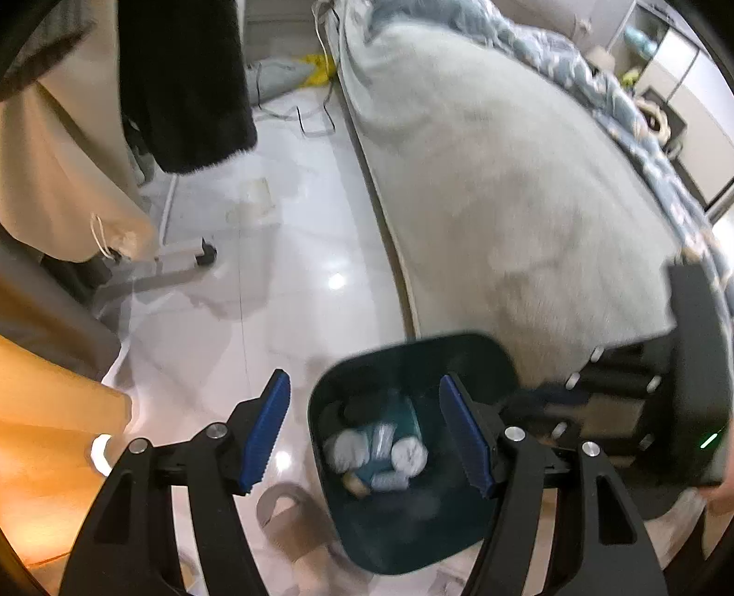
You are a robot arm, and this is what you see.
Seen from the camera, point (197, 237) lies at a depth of 22 inches.
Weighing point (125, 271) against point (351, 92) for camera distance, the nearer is point (125, 271).
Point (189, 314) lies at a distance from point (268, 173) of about 17 inches.
